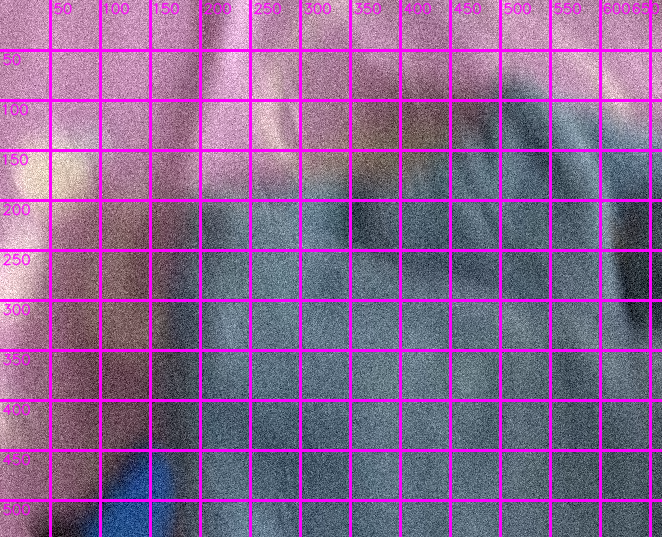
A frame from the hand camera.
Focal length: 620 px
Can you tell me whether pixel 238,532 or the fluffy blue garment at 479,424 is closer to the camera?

Pixel 238,532

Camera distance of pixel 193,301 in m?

About 0.172 m

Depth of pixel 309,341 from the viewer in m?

About 0.167 m

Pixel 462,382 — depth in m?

About 0.165 m

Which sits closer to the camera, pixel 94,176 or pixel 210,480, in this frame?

Pixel 210,480

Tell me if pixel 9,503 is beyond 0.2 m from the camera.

No

